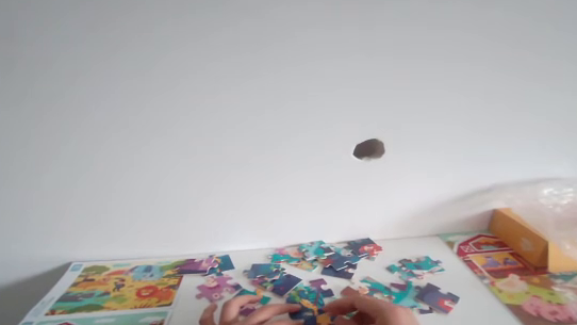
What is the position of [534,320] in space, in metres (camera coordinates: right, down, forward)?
(0.290, 0.246, 0.342)

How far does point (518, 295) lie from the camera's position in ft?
1.257

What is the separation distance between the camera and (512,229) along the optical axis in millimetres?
476

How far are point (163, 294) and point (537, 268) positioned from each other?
0.522 m

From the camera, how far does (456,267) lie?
443mm

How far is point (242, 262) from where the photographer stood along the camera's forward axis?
1.602ft

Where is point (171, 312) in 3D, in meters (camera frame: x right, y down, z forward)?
(-0.144, 0.246, 0.396)

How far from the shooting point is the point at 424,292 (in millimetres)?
394

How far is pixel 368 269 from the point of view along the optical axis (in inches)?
17.89

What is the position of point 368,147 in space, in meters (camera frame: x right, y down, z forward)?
(0.112, -0.026, 0.462)

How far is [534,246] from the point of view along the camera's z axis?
433mm

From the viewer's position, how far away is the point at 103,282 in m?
0.466

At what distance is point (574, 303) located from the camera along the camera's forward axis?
1.176 feet
